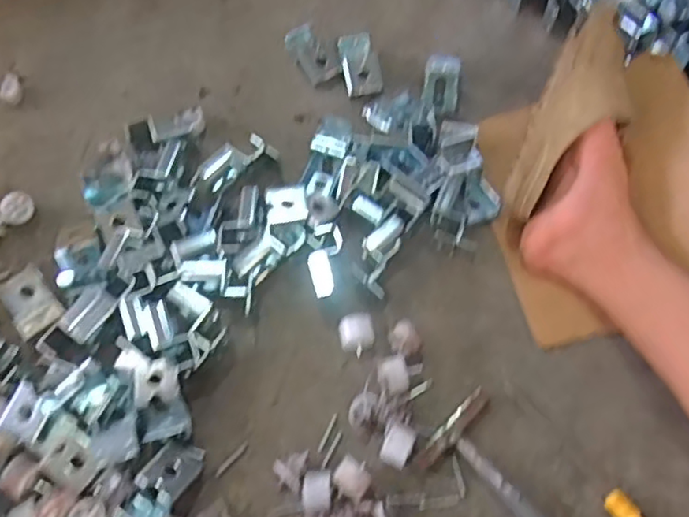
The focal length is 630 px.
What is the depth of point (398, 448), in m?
0.61
